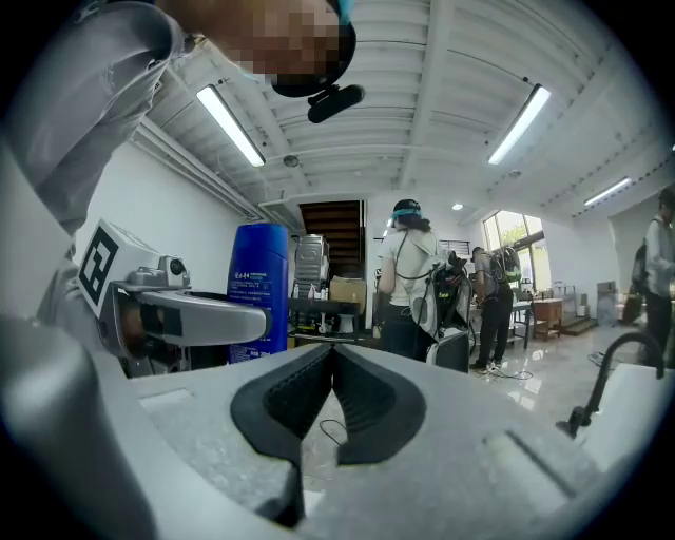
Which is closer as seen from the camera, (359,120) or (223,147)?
(359,120)

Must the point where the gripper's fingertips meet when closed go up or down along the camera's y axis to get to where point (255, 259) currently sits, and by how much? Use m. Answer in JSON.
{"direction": "up", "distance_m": 0.058}

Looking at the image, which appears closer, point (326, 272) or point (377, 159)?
point (377, 159)

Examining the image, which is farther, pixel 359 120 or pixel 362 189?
pixel 362 189

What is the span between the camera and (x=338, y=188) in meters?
2.558

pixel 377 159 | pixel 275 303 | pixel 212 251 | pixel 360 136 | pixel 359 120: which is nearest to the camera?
pixel 275 303

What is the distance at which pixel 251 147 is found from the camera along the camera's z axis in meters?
1.429

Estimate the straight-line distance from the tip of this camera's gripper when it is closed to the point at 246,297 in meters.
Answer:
0.072

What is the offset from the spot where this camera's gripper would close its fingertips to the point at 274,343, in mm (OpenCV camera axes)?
(-44, 13, 17)

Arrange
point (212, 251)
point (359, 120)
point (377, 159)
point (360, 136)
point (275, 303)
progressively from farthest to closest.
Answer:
point (212, 251), point (377, 159), point (360, 136), point (359, 120), point (275, 303)

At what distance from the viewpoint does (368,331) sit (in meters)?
2.314

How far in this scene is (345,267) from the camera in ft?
13.572

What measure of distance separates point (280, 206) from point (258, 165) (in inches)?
51.36

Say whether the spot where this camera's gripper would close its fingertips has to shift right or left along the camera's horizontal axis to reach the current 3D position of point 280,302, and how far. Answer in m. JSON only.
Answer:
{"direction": "left", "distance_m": 0.039}

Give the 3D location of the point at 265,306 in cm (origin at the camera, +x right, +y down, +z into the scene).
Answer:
(-5.7, 3.3, 12.2)

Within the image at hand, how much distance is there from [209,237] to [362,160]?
9.286 ft

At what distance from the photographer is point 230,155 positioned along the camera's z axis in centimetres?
185.1

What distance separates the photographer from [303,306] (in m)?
1.916

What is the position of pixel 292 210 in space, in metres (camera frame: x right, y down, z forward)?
(-0.869, -1.166, 3.171)

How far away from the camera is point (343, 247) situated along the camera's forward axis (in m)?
3.853

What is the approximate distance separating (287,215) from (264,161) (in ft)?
5.834

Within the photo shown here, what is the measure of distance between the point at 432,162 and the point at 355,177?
123.8 centimetres

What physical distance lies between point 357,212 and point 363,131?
5.441 ft

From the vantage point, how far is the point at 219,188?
2109mm

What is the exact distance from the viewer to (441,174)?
2067 mm

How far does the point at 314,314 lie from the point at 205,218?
8.210 ft

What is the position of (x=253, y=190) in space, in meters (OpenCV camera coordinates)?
(-1.611, -1.515, 2.810)
